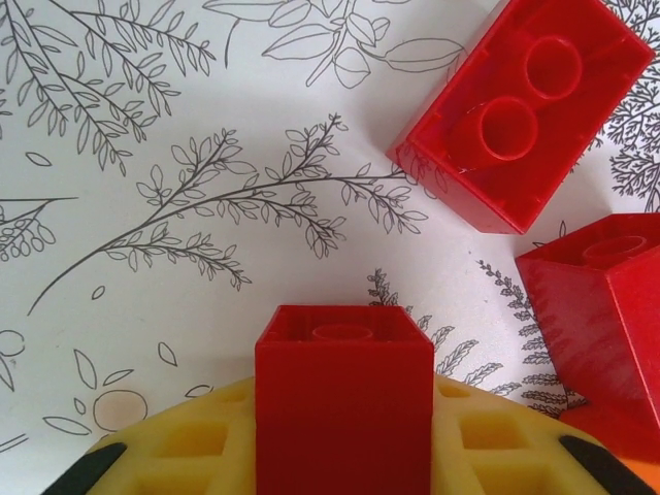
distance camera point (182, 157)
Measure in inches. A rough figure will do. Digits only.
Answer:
4
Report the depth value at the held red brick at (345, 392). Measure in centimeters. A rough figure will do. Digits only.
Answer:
6
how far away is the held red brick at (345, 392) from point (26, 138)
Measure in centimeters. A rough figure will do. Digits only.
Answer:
9
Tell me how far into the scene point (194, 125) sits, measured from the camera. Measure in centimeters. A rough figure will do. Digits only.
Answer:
10
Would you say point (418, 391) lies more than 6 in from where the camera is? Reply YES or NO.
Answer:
NO.
